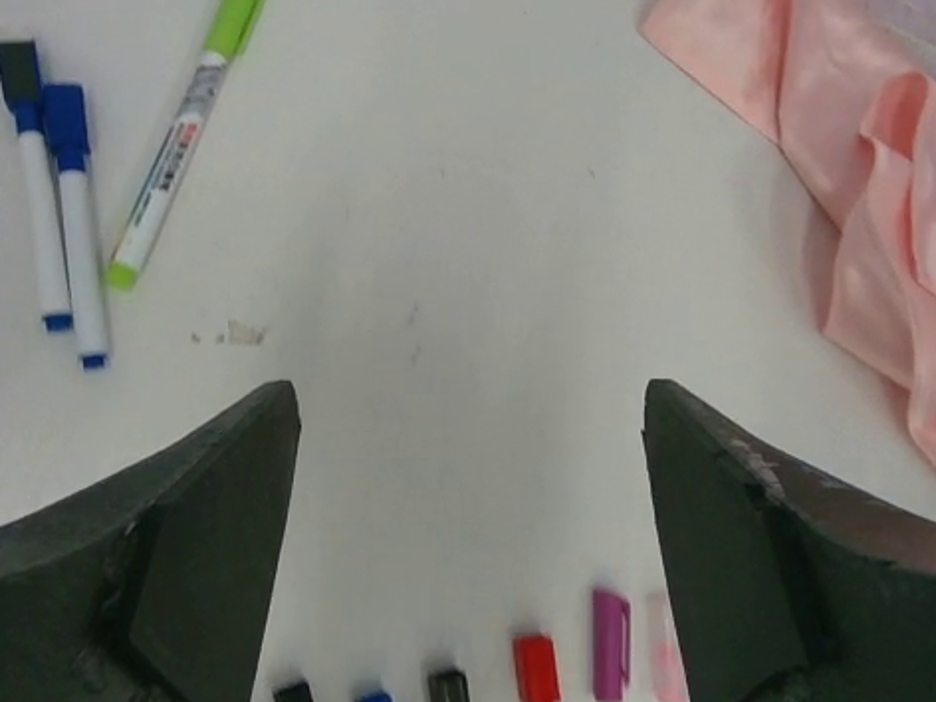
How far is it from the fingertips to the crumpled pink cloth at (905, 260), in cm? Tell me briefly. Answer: 29.8 cm.
